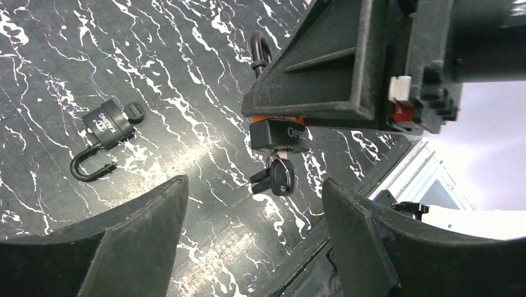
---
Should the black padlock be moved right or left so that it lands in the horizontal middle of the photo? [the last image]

right

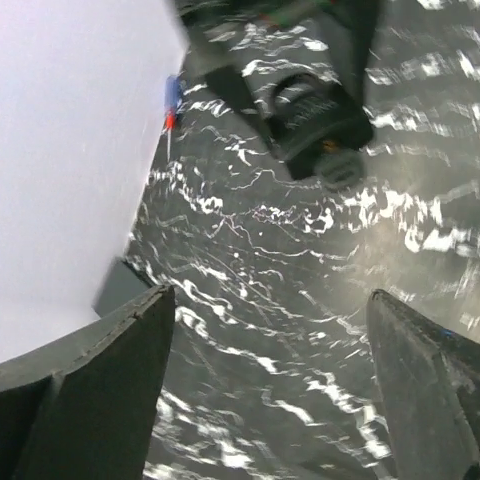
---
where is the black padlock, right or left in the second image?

right

